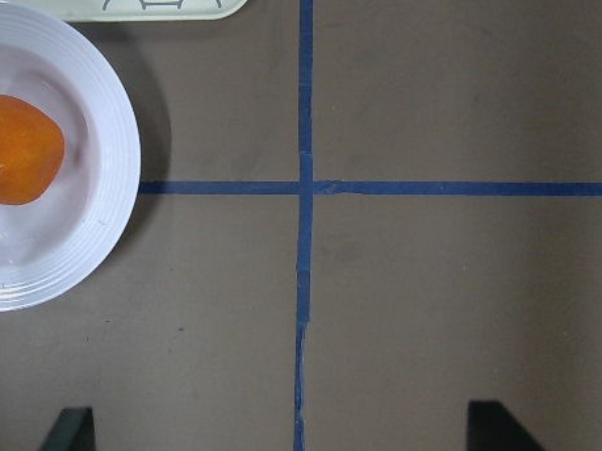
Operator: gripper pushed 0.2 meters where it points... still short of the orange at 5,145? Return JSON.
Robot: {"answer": true}
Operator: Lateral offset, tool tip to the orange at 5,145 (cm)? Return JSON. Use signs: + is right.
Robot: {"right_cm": -16.0}
